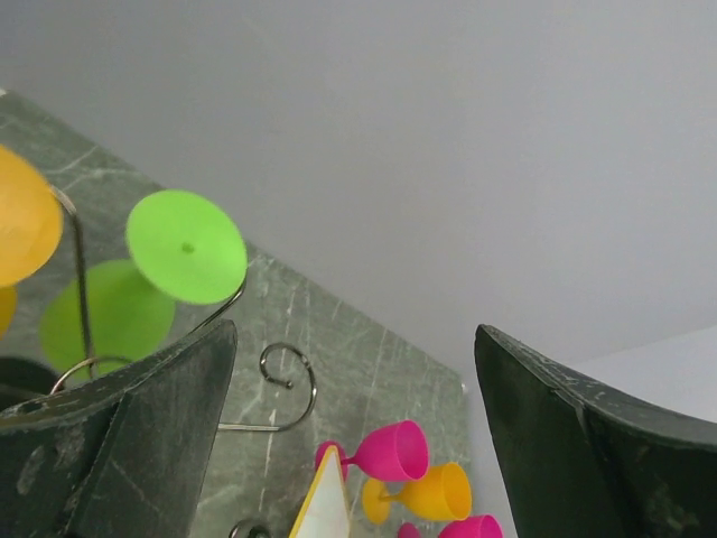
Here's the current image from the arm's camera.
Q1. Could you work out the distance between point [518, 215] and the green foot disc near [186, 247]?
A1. The actual distance between point [518, 215] and the green foot disc near [186, 247] is close to 0.560 m.

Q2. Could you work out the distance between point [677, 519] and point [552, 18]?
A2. The actual distance between point [677, 519] and point [552, 18] is close to 0.522 m.

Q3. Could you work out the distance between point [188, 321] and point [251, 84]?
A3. The actual distance between point [188, 321] and point [251, 84] is close to 0.334 m.

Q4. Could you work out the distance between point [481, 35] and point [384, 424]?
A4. The actual distance between point [481, 35] and point [384, 424] is close to 0.690 m.

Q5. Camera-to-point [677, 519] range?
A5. From the lens, point [677, 519] is about 0.057 m away.

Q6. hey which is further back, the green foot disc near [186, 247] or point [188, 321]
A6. Of the green foot disc near [186, 247] and point [188, 321], the more remote from the camera is point [188, 321].

